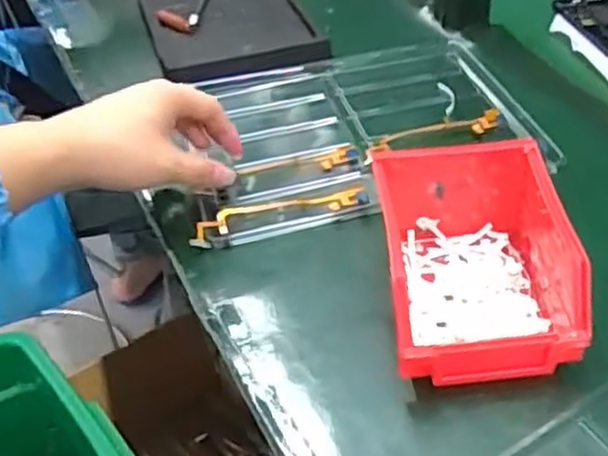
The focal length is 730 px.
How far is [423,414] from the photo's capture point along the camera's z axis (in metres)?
0.392

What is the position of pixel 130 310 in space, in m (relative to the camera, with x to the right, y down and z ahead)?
(-0.343, 0.172, 1.523)

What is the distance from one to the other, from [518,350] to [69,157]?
0.959 ft

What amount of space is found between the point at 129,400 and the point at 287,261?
24.40 inches

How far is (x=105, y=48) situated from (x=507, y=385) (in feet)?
2.260

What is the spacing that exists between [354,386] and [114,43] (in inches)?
24.80

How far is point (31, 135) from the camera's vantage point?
1.558ft

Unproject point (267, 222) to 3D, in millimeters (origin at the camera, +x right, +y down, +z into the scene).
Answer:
(-24, -3, 534)

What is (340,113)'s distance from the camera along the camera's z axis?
642mm

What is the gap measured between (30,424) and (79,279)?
374 millimetres

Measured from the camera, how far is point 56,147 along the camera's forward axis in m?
0.473

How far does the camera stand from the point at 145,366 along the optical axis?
1026 millimetres

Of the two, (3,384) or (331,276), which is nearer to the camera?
(331,276)

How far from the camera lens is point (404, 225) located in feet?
1.595

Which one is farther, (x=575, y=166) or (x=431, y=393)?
(x=575, y=166)

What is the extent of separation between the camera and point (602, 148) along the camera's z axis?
1.854ft

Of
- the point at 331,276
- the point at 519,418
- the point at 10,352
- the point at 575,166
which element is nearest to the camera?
the point at 519,418

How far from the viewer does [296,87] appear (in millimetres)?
686

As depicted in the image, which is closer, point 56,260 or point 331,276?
point 331,276

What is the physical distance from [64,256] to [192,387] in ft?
0.808

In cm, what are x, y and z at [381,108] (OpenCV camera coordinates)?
(7.0, -10.3, 64.1)

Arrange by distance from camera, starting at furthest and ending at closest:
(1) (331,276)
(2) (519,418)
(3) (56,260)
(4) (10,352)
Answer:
(3) (56,260)
(4) (10,352)
(1) (331,276)
(2) (519,418)

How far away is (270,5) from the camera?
82.1cm
